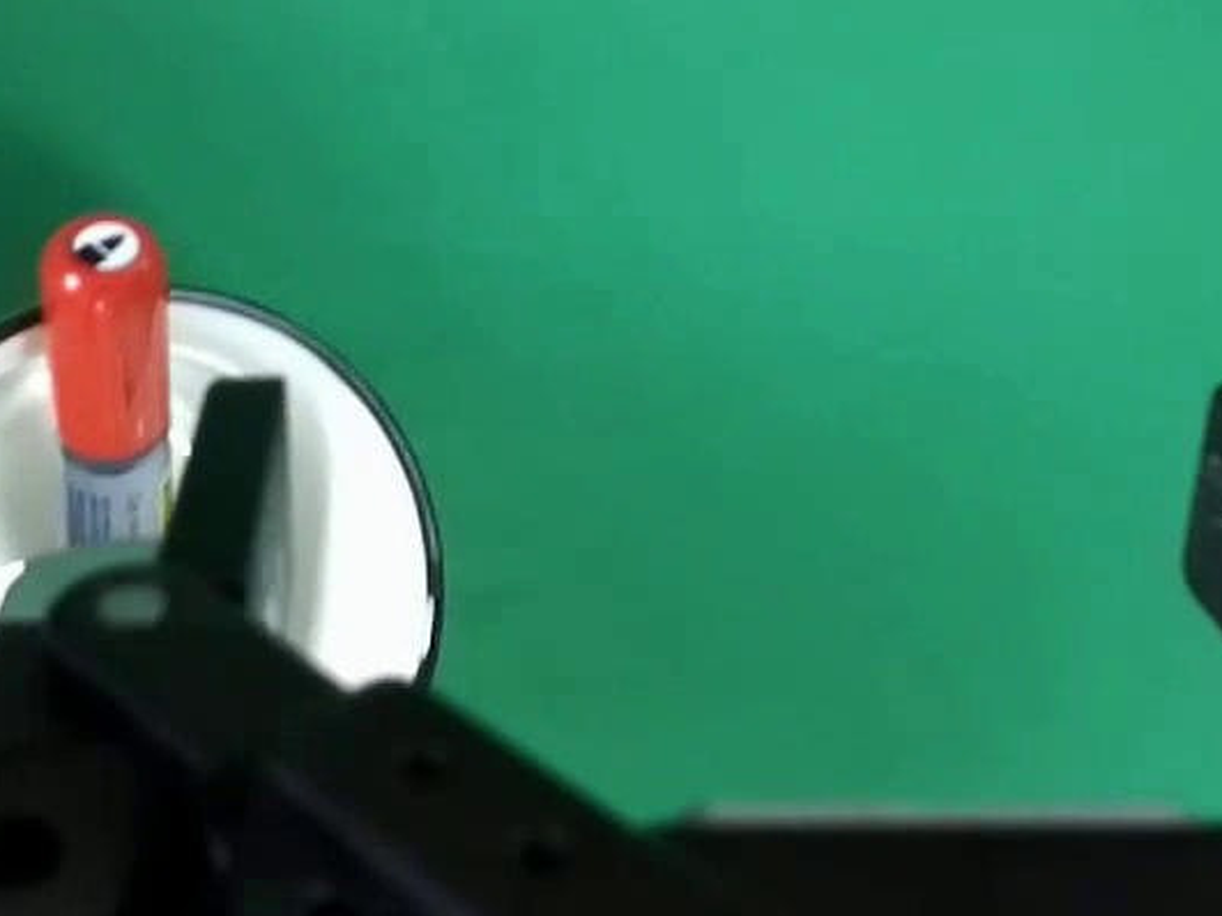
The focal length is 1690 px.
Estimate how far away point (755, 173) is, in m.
0.400
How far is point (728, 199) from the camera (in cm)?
39.7
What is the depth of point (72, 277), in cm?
22.7
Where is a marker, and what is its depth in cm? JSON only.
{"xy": [107, 284], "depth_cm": 22.7}
